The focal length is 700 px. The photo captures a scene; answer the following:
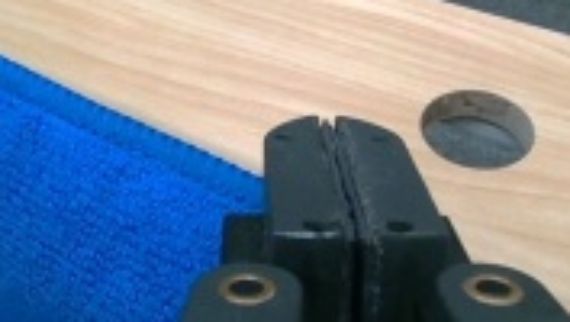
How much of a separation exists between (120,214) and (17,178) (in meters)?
0.041

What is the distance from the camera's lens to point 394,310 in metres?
0.079

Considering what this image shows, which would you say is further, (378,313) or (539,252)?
(539,252)

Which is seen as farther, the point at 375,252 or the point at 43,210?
the point at 43,210

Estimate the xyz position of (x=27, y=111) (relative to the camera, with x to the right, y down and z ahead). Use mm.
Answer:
(-59, -11, 157)

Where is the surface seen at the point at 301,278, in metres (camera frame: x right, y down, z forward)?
(0.002, 0.013, 0.080)

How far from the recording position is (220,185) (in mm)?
115

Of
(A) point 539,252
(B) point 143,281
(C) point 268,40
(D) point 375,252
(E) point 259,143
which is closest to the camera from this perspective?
(D) point 375,252

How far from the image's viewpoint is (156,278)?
0.126 m

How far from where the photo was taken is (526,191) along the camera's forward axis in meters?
0.291

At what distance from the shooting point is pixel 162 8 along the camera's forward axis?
1.277ft

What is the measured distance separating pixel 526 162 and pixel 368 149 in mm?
222

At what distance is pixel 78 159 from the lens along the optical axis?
142 mm

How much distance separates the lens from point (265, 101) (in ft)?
1.096

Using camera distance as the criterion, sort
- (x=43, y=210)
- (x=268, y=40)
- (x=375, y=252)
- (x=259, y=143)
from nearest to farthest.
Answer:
(x=375, y=252) → (x=43, y=210) → (x=259, y=143) → (x=268, y=40)

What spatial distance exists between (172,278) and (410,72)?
24.2cm

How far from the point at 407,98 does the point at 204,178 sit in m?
0.228

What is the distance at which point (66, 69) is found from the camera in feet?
1.171

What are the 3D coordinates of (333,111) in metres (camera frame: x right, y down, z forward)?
(0.022, -0.024, 0.328)

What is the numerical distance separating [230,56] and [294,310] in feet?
0.983

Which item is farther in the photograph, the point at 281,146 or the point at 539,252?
the point at 539,252

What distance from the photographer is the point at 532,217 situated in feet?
0.924
